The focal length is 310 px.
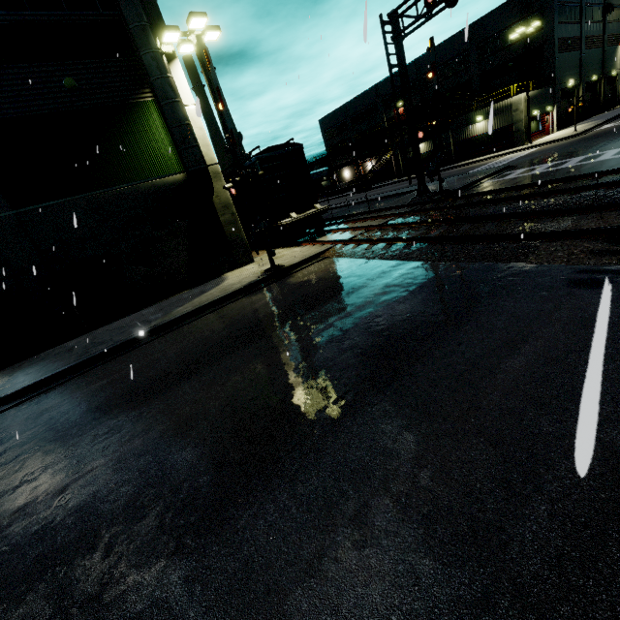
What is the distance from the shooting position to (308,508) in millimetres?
3098

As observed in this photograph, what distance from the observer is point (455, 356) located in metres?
4.59

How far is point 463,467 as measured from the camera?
300 centimetres

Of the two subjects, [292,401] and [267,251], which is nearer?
[292,401]

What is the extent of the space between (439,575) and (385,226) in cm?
1326

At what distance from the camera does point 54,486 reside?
4629 mm

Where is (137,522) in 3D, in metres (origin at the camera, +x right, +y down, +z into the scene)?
(-1.99, 2.45, 3.57)

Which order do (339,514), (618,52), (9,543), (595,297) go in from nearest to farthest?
(339,514) → (9,543) → (595,297) → (618,52)

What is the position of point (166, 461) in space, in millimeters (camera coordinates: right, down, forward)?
(-2038, 2147, 4391)

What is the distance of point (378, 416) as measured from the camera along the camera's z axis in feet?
13.0

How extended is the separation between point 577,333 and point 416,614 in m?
4.01

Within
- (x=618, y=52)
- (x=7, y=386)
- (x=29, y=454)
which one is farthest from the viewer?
(x=618, y=52)

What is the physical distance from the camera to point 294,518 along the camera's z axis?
3.04m

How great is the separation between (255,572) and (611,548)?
2702mm

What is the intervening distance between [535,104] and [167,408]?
45.3 metres

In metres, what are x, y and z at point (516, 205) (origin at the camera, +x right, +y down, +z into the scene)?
(7.29, -3.67, 10.93)

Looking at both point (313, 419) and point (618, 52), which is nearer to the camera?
point (313, 419)

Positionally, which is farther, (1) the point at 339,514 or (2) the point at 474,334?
(2) the point at 474,334

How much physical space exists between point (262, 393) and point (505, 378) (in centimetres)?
357

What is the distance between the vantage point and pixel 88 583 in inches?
121

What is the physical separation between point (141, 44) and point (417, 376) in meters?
15.1

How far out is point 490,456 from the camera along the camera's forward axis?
3.01m

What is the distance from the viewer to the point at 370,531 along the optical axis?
2.72 m
